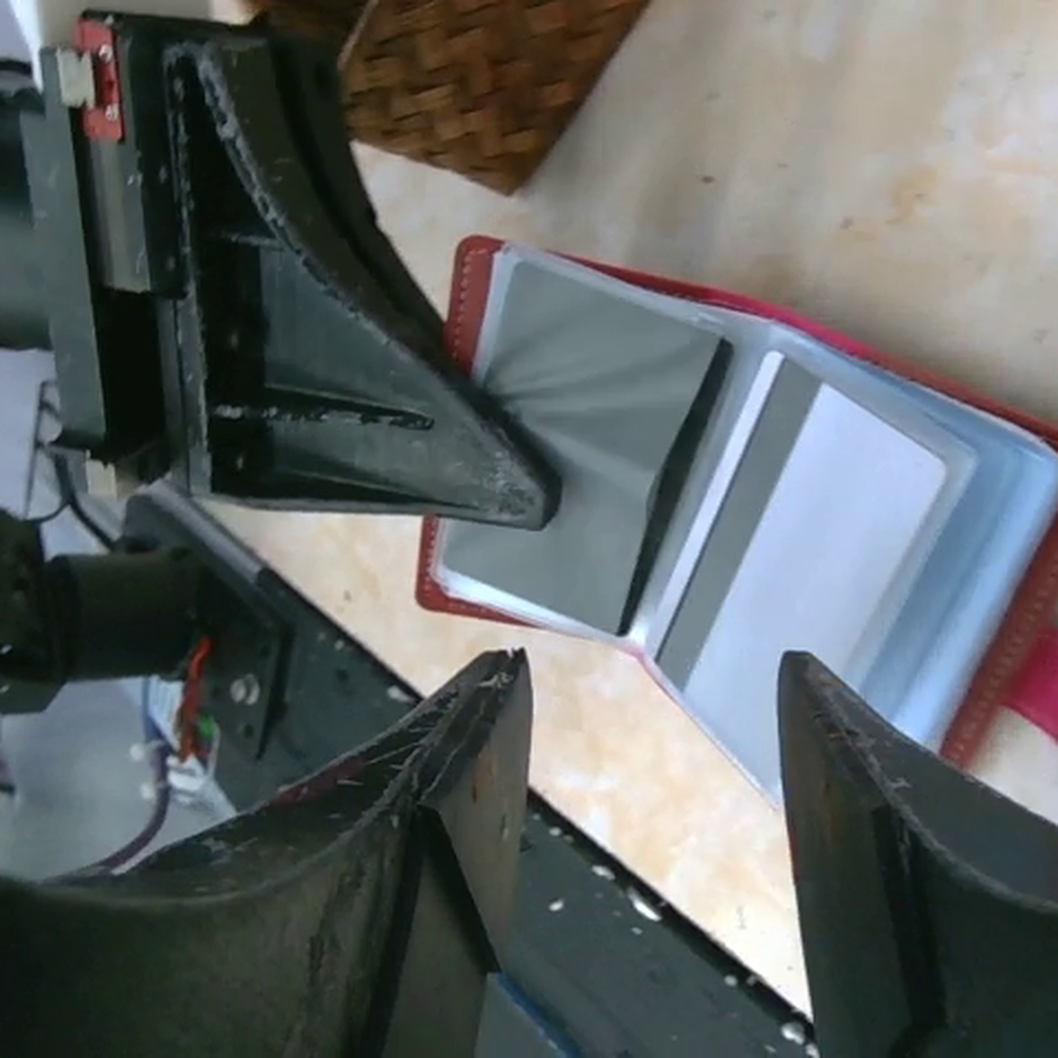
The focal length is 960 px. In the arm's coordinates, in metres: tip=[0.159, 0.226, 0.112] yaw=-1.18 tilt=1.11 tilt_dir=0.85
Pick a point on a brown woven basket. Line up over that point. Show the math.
Brown woven basket: pixel (468, 71)
Where the gripper would land: (865, 651)
Offset right in the image ≈ -0.121 m
Offset up in the image ≈ 0.166 m
Image right, in the arm's axes = (cos(yaw), sin(yaw)) = (cos(-1.18), sin(-1.18)) = (0.381, -0.925)
Image up, in the arm's axes = (-sin(yaw), cos(yaw)) = (0.925, 0.381)
Move = offset right * image right + offset up * image up = -0.121 * (0.381, -0.925) + 0.166 * (0.925, 0.381) = (0.107, 0.175) m
New position = tip + move = (0.159, 0.226) + (0.107, 0.175) = (0.266, 0.401) m
Distance to move = sqrt(0.107^2 + 0.175^2) = 0.205 m
Lined up to begin with (within 0.02 m)? 0.205 >= 0.02, so no
